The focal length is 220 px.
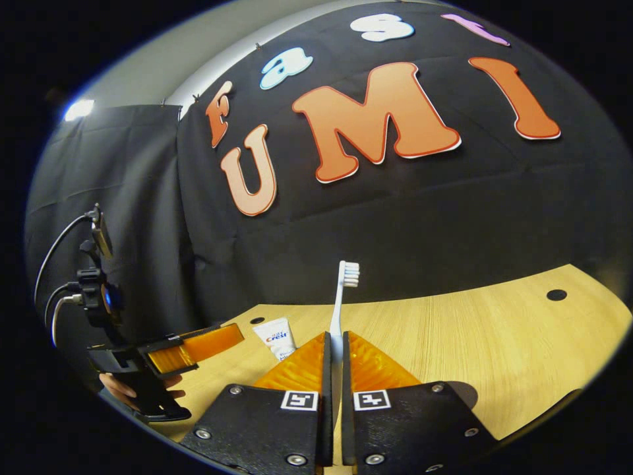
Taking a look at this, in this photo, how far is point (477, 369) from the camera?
0.179 m

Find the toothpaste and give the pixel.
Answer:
(277, 335)

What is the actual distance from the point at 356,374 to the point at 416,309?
1.497 ft

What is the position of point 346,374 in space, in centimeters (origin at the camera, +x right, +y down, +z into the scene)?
(1.3, 7.7, 8.3)

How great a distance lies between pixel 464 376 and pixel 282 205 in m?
0.669

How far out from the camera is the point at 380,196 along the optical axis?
19.19 inches

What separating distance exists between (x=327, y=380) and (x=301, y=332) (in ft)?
1.561

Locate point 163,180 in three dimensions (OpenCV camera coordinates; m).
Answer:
(-0.872, -0.367, 0.918)

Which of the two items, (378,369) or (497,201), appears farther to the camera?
(497,201)

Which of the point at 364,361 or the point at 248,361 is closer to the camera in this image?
the point at 364,361

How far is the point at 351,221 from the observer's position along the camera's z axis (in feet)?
1.809

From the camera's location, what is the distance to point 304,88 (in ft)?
1.611

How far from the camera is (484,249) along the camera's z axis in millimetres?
384

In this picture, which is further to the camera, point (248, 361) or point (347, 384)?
point (248, 361)

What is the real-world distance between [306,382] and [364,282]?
538 millimetres

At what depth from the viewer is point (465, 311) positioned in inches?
13.82

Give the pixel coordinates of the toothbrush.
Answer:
[339,303]

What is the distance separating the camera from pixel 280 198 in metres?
0.659

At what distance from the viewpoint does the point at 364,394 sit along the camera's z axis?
0.059 meters
